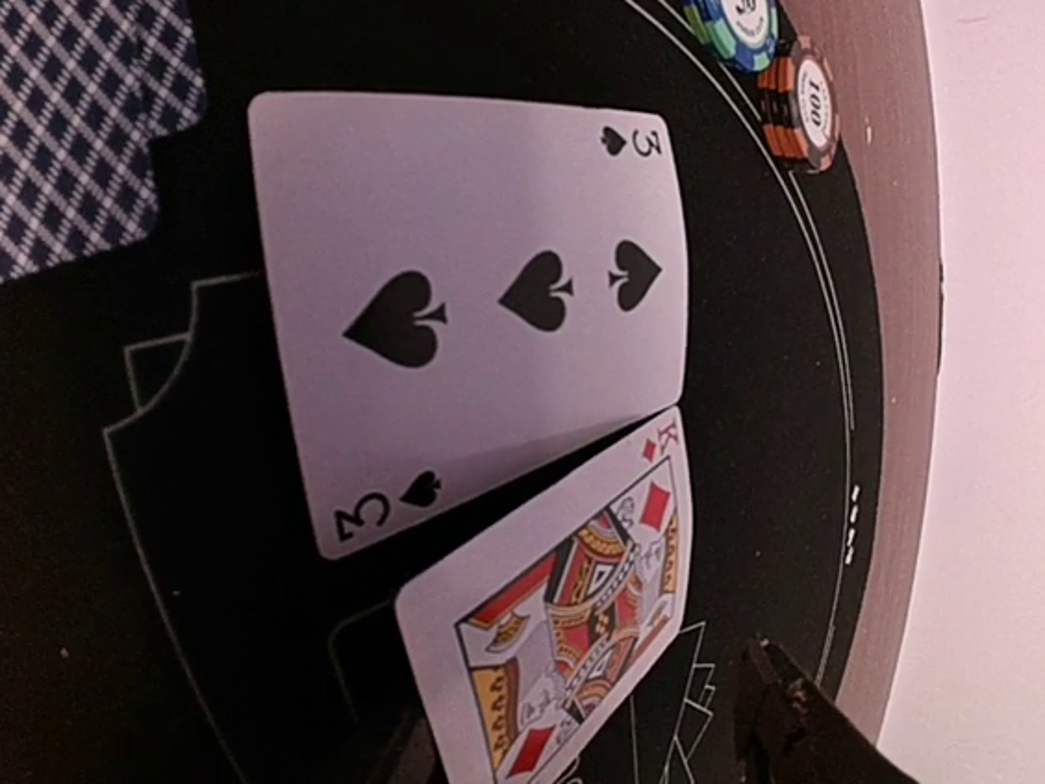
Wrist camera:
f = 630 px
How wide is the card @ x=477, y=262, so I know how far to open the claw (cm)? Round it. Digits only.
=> 6
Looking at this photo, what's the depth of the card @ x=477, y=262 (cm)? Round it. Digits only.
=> 9
